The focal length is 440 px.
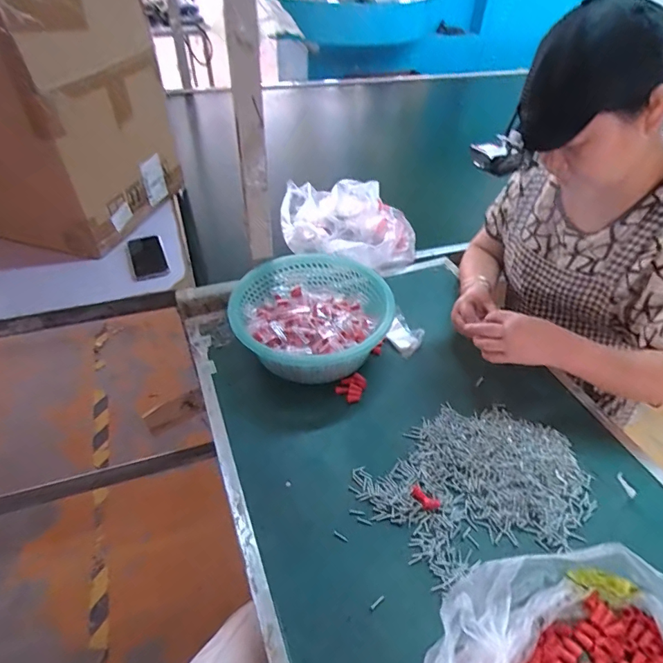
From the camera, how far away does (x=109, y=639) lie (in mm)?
1108

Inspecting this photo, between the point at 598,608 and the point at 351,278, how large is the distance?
0.631m

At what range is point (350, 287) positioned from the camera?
87.0cm

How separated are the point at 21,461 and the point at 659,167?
1.789 meters

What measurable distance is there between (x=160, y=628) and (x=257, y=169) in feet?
3.754

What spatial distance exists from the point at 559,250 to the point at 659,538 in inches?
18.72

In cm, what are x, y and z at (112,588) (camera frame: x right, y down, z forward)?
(-59.7, 70.2, 118.4)

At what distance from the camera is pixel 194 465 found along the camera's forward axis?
1.341m

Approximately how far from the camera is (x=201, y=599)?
1.143 m

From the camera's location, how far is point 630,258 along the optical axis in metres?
0.686

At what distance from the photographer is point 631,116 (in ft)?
1.887

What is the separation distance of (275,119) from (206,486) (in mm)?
1811

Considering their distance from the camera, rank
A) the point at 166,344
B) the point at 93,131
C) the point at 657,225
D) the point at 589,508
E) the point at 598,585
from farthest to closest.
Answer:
the point at 166,344 → the point at 93,131 → the point at 657,225 → the point at 589,508 → the point at 598,585

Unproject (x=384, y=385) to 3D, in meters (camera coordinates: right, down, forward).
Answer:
(0.092, 0.094, 0.750)

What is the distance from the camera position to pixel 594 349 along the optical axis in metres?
0.655

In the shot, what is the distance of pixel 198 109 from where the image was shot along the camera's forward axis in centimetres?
180.5

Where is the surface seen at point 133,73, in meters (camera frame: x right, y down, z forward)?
(-0.412, -0.535, 0.933)

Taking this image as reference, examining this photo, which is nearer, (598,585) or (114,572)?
(598,585)

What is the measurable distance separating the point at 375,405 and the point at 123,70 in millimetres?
835

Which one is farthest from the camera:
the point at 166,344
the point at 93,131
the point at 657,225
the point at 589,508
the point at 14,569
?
the point at 166,344

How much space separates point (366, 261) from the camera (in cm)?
93.3

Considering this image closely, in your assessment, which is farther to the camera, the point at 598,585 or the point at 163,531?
the point at 163,531

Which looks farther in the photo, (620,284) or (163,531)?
(163,531)
